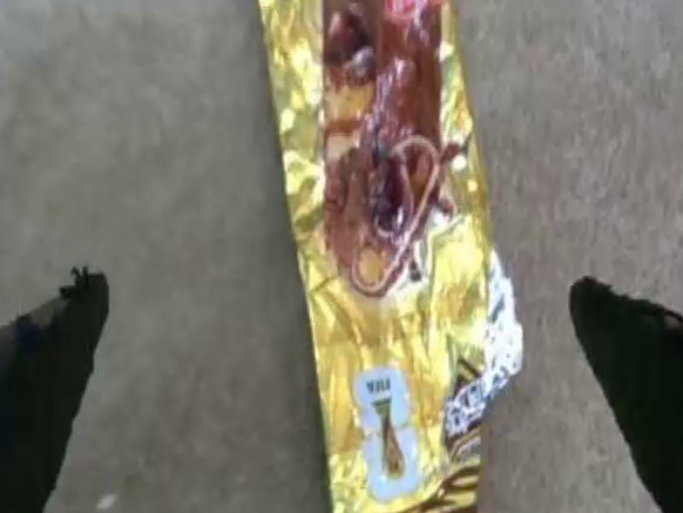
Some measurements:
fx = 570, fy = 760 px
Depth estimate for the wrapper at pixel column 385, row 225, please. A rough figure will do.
About 208 millimeters
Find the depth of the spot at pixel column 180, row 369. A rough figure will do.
About 202 millimeters
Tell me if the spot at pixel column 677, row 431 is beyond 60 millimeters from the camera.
Yes
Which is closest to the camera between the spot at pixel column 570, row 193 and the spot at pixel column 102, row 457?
The spot at pixel column 102, row 457
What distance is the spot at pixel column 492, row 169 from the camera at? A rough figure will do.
About 232 millimeters
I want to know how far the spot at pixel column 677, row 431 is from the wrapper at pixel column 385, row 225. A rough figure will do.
About 120 millimeters
